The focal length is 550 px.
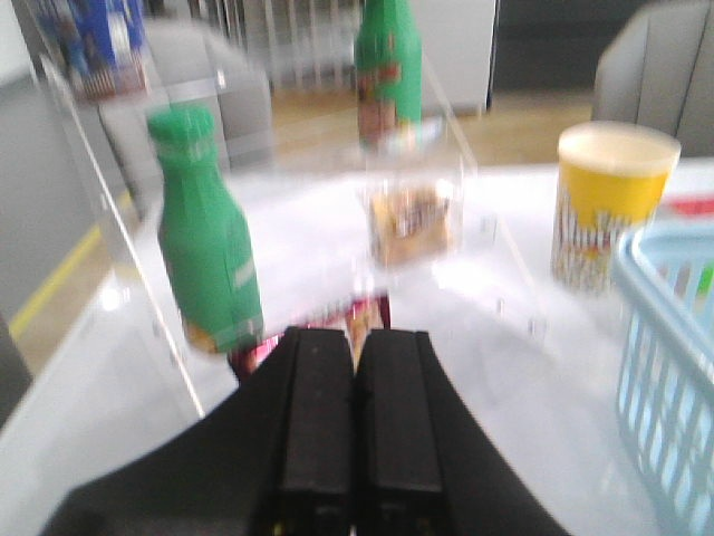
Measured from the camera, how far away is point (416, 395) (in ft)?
0.295

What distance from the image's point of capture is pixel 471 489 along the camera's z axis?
7.1cm

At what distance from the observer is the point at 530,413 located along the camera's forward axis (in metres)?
0.514

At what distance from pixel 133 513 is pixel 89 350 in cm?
62.2

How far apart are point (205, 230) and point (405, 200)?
0.643 ft

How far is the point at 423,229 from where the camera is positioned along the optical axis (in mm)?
513

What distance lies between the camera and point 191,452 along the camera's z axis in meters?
0.071

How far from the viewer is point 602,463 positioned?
1.526 ft

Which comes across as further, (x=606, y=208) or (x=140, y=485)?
(x=606, y=208)

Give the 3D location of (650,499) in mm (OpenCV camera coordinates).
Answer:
(231, 202, 435)

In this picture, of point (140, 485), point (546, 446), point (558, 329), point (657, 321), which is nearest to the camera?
point (140, 485)

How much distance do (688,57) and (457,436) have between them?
5.832 ft

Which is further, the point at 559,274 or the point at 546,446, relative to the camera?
the point at 559,274

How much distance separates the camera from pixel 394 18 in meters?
0.499

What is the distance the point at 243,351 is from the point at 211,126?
169 mm

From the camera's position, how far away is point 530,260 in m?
0.724

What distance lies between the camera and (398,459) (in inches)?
2.98

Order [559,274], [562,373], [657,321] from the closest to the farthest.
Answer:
[657,321] < [562,373] < [559,274]

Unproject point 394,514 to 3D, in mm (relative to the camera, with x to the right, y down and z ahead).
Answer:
(5, 35, 71)

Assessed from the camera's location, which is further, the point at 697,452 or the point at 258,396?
the point at 697,452

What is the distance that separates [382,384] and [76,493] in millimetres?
47

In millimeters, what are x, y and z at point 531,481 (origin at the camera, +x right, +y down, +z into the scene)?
(143, 197, 455)

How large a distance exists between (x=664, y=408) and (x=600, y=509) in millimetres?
103
